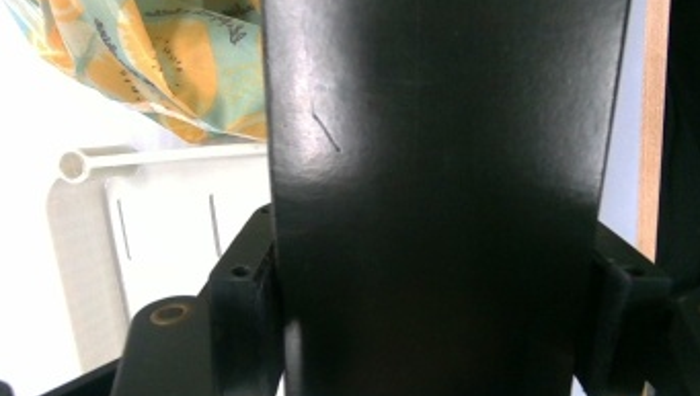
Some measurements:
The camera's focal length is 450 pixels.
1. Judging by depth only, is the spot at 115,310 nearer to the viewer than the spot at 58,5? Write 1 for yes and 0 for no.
0
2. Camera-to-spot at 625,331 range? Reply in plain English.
7.0 centimetres or so.
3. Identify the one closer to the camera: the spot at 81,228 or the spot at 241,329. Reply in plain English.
The spot at 241,329 is nearer the lens.
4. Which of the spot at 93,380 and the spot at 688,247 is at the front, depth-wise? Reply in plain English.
I'd say the spot at 93,380.
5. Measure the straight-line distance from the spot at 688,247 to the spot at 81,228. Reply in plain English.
The distance is about 36.7 centimetres.
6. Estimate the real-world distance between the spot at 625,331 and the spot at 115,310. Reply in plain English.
approx 26.2 centimetres
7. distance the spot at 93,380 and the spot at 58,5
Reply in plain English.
Close to 13.9 centimetres.
